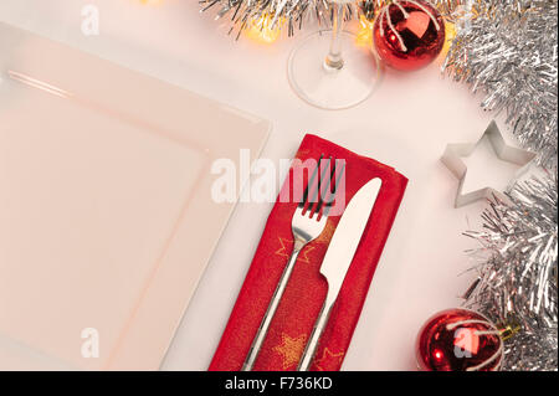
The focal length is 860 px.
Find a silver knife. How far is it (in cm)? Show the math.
Pixel: (342, 257)
Edges: (302, 369), (369, 180)
Apparent size = √((369 - 302)² + (369 - 180)²) = 201 px
Real size ≈ 14.4 cm
Depth = focal length × real size / apparent size = 860 × 14.4 / 201 = 61.6 cm
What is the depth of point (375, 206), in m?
0.635
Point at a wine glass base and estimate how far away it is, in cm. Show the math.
Pixel: (332, 78)
Edges: (287, 65), (379, 80)
Apparent size = √((379 - 287)² + (80 - 65)²) = 93 px
Real size ≈ 7.4 cm
Depth = focal length × real size / apparent size = 860 × 7.4 / 93 = 68.4 cm
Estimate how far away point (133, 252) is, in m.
0.629
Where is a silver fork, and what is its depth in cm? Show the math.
Pixel: (302, 235)
Edges: (245, 369), (329, 158)
Apparent size = √((329 - 245)² + (369 - 158)²) = 227 px
Real size ≈ 16.6 cm
Depth = focal length × real size / apparent size = 860 × 16.6 / 227 = 62.9 cm
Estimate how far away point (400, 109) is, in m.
0.674
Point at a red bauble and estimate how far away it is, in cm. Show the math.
Pixel: (459, 343)
Edges: (416, 342), (502, 344)
Apparent size = √((502 - 416)² + (344 - 342)²) = 86 px
Real size ≈ 5.7 cm
Depth = focal length × real size / apparent size = 860 × 5.7 / 86 = 57.0 cm
